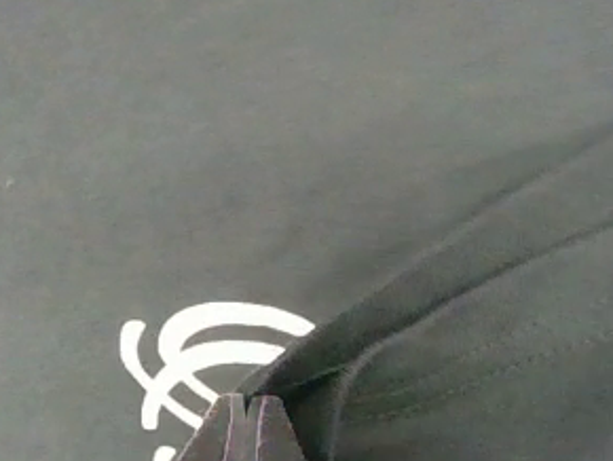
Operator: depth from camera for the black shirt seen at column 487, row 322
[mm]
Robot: 167
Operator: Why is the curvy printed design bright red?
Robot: The curvy printed design is actually white, not red.
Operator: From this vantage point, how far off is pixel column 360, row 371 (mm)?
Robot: 169
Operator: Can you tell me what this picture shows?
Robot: A close-up of dark greyish-green fabric with a white curved design, creased where the tips of a dark gripper meet it.
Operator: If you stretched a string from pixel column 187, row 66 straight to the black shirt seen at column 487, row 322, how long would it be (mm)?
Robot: 87
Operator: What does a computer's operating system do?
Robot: It manages the computer's hardware and lets other programs run on it.
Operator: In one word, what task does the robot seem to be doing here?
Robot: Folding
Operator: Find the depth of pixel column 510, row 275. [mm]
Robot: 167
